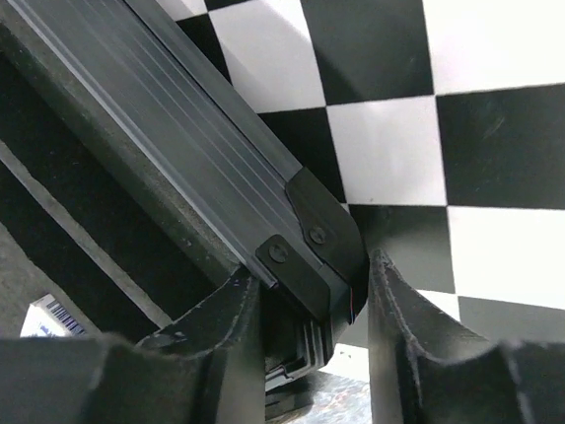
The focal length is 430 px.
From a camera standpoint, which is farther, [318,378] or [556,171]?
[318,378]

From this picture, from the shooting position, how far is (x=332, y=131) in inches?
5.81

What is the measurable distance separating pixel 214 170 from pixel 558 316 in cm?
12.3

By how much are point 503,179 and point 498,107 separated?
0.073 ft

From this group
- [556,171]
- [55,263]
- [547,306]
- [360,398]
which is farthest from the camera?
[360,398]

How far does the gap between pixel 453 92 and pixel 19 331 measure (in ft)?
0.78

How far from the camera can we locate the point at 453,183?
0.435 feet

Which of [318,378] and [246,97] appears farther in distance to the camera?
[318,378]

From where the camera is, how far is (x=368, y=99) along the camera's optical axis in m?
0.14

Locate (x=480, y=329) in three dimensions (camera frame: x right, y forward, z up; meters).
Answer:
(0.075, 0.154, -0.044)

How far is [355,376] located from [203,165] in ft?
0.44

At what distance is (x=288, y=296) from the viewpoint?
12.3 cm

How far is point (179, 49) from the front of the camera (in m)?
0.14

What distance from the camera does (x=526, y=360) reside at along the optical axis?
0.04 m

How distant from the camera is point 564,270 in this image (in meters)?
0.13

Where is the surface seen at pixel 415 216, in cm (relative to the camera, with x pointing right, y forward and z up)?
(4.7, 14.6, -0.2)

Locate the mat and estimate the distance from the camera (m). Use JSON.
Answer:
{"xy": [521, 119], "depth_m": 0.113}

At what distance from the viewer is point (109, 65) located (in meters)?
0.13
